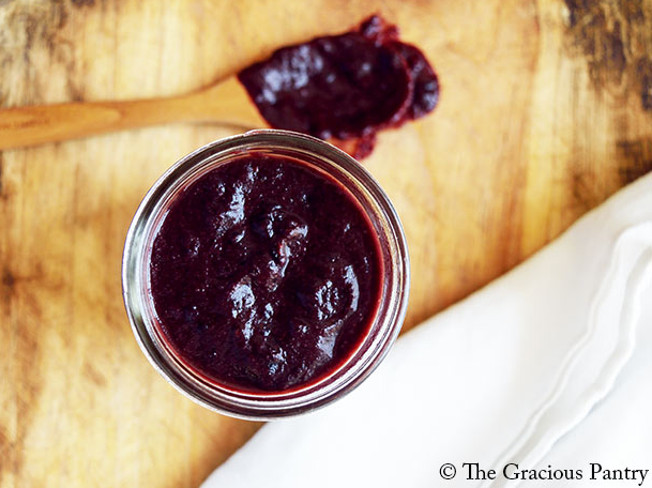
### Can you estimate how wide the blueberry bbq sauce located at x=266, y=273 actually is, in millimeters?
67 mm

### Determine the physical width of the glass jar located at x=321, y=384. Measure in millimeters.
83 mm

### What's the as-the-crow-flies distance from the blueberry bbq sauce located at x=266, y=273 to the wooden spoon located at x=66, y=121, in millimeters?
94 mm

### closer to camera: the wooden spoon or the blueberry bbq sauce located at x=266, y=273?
The blueberry bbq sauce

